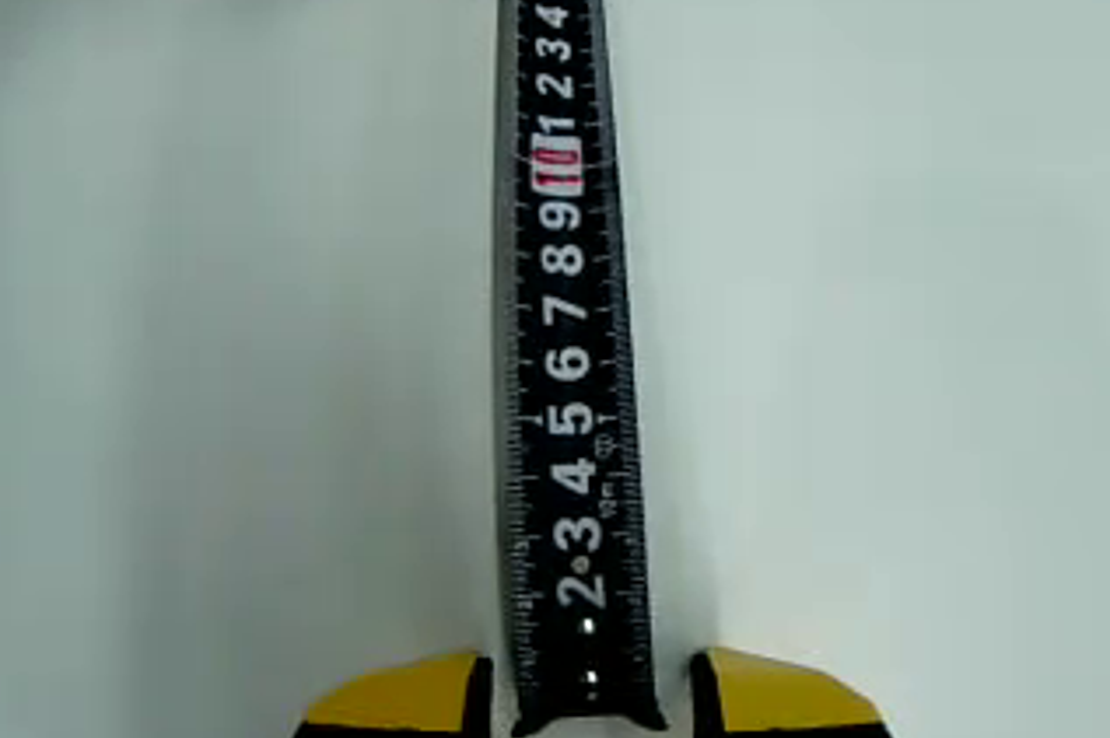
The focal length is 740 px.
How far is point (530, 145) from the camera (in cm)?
14.7
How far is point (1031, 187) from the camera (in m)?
0.155
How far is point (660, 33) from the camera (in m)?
0.168
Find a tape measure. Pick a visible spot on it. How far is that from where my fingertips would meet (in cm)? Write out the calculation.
Where the fingertips would meet: pixel (617, 646), depth ≈ 12.5 cm
Tape measure: pixel (576, 564), depth ≈ 11.8 cm
Forward = object depth - fingertip depth = 11.8 - 12.5 = -0.7 cm
Right of the fingertips ≈ -0.7 cm
Down from the fingertips ≈ -1.9 cm
Total distance = √(forward² + right² + down²) = √((-0.7)² + (-0.7)² + (-1.9)²) = 2.1 cm
